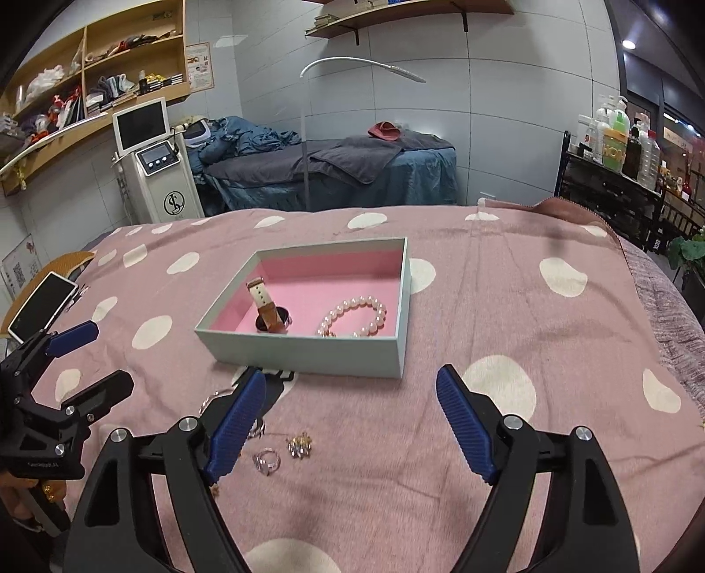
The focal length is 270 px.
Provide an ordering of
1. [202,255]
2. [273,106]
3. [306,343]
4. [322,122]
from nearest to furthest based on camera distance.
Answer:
[306,343] < [202,255] < [322,122] < [273,106]

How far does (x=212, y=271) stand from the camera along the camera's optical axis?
0.40 metres

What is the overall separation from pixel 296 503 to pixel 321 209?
0.95 meters

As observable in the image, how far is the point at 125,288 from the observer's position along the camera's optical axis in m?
0.39

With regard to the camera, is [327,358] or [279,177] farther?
[279,177]

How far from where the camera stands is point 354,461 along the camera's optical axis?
160 millimetres

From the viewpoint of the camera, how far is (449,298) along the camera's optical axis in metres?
0.27

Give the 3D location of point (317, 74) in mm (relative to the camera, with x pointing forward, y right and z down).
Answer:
(1401, -239, -1548)

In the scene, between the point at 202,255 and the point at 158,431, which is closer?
the point at 158,431

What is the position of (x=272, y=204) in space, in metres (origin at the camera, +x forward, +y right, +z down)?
(1.209, -0.385, -0.444)

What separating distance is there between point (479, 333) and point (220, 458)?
8.79 inches

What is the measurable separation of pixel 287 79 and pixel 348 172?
1.60 meters

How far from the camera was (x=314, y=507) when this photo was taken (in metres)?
0.13

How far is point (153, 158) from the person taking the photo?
102.5 cm

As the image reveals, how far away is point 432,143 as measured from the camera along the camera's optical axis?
95.6 cm

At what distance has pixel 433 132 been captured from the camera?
1.19m

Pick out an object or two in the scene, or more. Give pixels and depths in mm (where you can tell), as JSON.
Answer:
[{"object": "pearl bracelet", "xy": [355, 315]}, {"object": "phone", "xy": [42, 306]}, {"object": "silver ring", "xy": [265, 461]}, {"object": "brown-strap watch", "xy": [270, 311], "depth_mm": 255}, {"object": "pale green box", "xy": [309, 355], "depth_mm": 213}]

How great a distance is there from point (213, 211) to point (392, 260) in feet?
6.18
